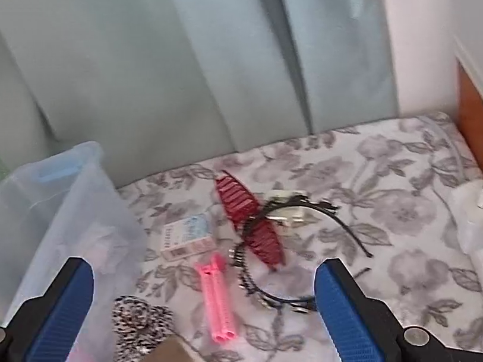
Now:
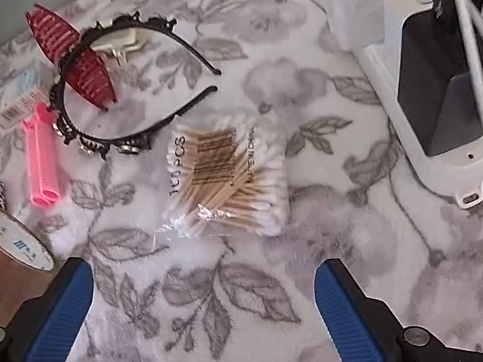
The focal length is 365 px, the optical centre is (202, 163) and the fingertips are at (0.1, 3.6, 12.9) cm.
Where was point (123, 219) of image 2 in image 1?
out of view
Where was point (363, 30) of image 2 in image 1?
[479, 241]
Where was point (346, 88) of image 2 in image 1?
[459, 277]
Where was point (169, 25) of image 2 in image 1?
[334, 210]
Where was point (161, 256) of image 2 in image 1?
out of view
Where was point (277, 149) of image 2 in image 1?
[411, 321]
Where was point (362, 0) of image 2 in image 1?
out of view
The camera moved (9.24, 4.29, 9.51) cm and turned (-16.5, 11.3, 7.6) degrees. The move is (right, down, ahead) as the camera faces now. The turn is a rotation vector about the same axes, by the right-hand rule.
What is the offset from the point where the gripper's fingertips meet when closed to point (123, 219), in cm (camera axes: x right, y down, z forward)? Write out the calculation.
Same point in image 1: out of view, so can't triangulate
Depth by eye ≈ 24.3 cm
Right of the camera ≈ -5.4 cm
Down from the camera ≈ 3.8 cm
From the fingertips = (right, down, depth) - fingertips = (-5.4, 3.8, 24.3) - (0.1, 3.6, 12.9) = (-5.5, 0.2, 11.4) cm
If I closed now, would that point be between the fingertips? no
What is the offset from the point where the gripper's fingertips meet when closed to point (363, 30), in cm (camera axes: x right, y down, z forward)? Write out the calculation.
Same point in image 1: (479, 241)
Lens distortion: too large to triangulate
Depth by eye ≈ 19.5 cm
Right of the camera ≈ 9.7 cm
Down from the camera ≈ -8.0 cm
From the fingertips = (right, down, depth) - fingertips = (9.7, -8.0, 19.5) - (0.1, 3.6, 12.9) = (9.6, -11.6, 6.6) cm
If I closed now, would that point be between the fingertips? no
